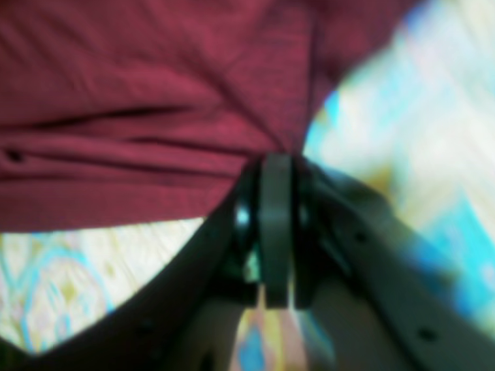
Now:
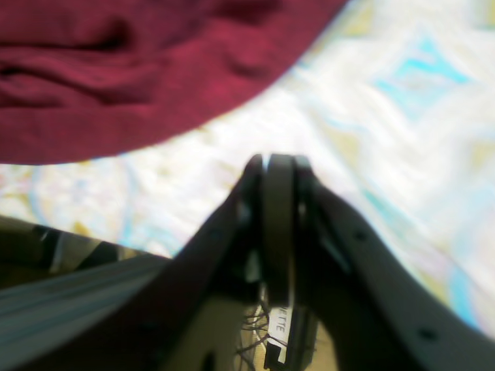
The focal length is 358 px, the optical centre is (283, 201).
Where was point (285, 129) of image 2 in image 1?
hidden
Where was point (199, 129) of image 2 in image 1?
hidden
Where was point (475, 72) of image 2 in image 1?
out of view
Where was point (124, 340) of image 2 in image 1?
on the gripper
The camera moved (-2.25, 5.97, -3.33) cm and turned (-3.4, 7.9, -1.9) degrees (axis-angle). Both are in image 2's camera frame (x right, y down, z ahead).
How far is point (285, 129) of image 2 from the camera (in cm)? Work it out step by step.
In image 1: hidden, so can't triangulate
Depth by eye ≈ 16.2 cm
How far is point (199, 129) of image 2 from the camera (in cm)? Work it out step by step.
In image 1: hidden, so can't triangulate
Depth by eye ≈ 18.0 cm
